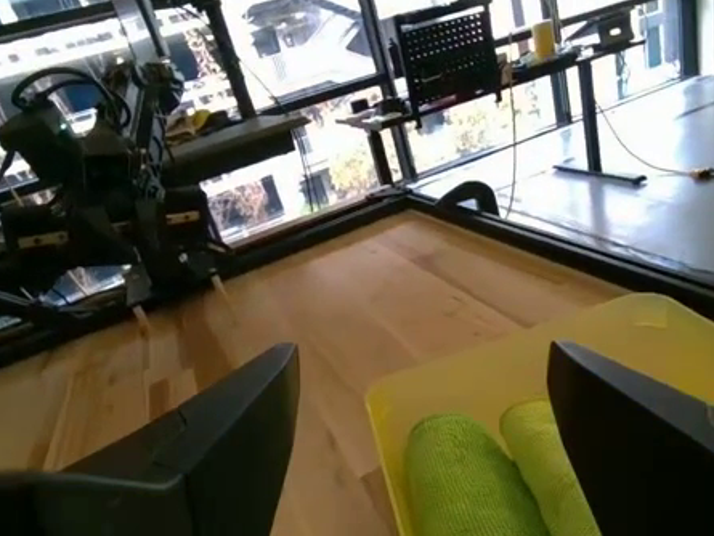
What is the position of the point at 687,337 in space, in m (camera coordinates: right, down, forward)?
(0.183, 0.039, 0.279)

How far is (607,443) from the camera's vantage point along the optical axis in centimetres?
8.1

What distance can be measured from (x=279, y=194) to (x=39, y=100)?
114.08 inches

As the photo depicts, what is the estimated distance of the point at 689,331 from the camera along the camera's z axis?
27.8 cm

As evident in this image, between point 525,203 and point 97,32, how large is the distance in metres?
2.51

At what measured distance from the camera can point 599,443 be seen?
0.272ft

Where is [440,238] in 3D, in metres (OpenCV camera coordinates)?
(0.104, -0.036, 0.640)

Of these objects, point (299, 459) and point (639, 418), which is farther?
point (299, 459)

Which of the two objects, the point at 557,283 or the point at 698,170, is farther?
the point at 698,170

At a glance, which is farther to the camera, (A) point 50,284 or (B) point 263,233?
(B) point 263,233

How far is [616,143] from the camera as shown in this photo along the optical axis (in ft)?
11.74

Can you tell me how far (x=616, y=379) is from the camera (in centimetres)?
8.3

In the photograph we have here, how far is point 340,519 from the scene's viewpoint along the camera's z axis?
29.1 centimetres

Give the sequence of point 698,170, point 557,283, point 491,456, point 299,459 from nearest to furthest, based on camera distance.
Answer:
point 491,456 < point 299,459 < point 557,283 < point 698,170

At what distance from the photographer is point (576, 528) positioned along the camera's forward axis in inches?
8.13

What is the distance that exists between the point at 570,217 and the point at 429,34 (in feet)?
4.05

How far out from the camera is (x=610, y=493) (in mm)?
80

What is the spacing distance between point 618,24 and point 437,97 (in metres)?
1.45

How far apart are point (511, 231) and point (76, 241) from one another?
1.454 feet

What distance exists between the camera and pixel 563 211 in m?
2.79

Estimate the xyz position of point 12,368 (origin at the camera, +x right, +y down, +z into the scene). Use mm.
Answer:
(-419, 122, 640)

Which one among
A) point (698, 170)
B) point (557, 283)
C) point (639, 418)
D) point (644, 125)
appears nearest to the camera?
point (639, 418)

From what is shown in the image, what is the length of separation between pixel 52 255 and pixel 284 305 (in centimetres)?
23.2
